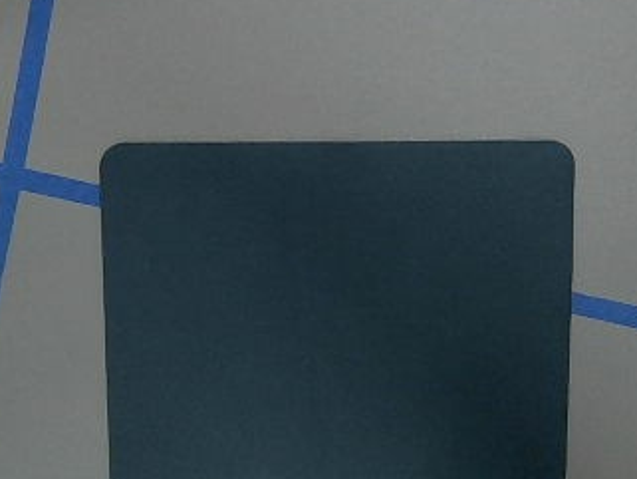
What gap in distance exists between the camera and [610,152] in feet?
1.337

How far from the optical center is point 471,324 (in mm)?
422

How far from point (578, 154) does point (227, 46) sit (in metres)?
0.162

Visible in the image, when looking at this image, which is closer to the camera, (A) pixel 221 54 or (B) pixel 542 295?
(A) pixel 221 54

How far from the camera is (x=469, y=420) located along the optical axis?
432 millimetres

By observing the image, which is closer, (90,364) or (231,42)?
(231,42)

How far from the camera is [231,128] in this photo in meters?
0.401

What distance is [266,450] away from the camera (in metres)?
0.432

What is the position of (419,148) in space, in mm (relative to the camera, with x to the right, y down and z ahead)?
(45, -40, 404)

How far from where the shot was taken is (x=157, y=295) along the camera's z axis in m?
0.415

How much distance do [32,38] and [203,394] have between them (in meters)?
0.177

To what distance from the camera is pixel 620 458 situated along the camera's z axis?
1.436ft

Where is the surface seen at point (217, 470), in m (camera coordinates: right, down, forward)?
(-0.047, 0.106, 0.434)

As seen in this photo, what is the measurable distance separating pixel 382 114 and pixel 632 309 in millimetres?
144

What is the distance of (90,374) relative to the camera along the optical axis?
42.3 centimetres

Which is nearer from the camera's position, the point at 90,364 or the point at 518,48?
the point at 518,48

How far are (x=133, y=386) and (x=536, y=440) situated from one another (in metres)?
0.187

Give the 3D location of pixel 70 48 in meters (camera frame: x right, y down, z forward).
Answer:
(-0.108, -0.083, 0.391)

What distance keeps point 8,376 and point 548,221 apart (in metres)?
0.255

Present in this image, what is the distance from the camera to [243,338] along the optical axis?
421 millimetres

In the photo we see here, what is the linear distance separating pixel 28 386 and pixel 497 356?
21.5cm
